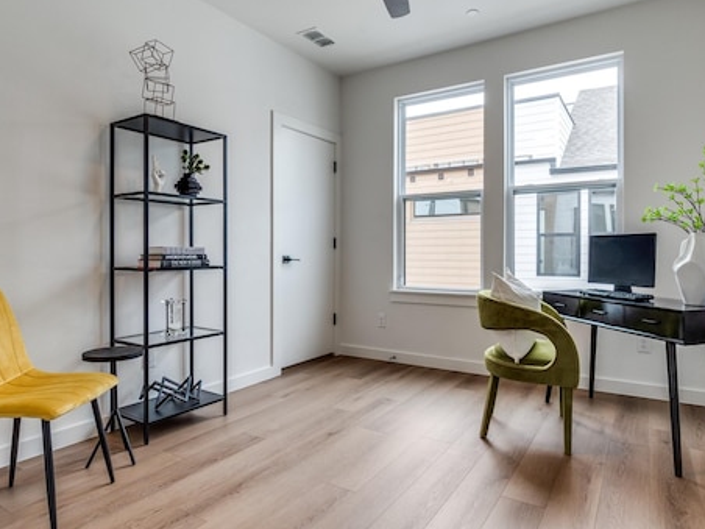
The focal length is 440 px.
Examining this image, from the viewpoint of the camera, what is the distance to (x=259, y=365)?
12.1 feet

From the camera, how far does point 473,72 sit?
12.2 ft

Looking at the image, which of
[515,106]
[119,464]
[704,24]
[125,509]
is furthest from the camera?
[515,106]

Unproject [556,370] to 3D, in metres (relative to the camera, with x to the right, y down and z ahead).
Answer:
(1.05, 0.55, 2.18)

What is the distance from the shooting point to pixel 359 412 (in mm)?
2901

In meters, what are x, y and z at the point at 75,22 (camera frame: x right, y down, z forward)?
(-1.52, -1.35, 2.64)

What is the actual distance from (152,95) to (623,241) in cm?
325

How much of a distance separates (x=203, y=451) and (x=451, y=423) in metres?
1.40

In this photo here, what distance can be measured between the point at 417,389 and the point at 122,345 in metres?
1.99

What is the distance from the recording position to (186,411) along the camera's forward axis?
9.06 feet

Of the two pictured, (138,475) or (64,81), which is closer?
(138,475)

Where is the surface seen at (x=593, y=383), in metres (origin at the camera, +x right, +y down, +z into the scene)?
(1.75, 0.86, 3.04)

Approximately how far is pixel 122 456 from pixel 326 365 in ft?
6.42

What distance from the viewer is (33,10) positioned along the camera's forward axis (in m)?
2.48

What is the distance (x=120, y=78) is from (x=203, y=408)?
214cm

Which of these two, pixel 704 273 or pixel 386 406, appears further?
pixel 386 406

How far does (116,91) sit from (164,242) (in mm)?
944

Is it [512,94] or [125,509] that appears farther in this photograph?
[512,94]

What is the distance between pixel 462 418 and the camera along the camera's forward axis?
2.71 metres

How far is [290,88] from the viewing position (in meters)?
4.00

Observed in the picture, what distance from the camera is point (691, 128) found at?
2.79m

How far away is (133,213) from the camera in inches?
114

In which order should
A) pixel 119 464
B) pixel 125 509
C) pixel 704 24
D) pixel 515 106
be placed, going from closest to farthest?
pixel 125 509
pixel 119 464
pixel 704 24
pixel 515 106
